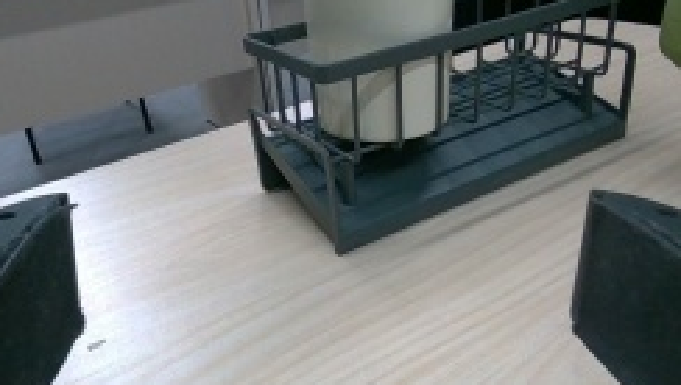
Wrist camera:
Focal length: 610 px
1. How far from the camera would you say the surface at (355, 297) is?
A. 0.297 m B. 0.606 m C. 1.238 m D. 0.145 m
A. 0.297 m
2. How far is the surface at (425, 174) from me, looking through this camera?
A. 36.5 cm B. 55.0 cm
A. 36.5 cm
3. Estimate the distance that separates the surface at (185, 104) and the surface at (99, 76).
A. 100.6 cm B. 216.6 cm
A. 100.6 cm
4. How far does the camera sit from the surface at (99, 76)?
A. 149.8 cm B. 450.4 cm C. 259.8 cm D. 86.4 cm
A. 149.8 cm
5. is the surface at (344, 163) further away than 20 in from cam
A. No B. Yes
A. No
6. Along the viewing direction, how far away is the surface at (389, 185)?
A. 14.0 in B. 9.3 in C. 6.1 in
A. 14.0 in
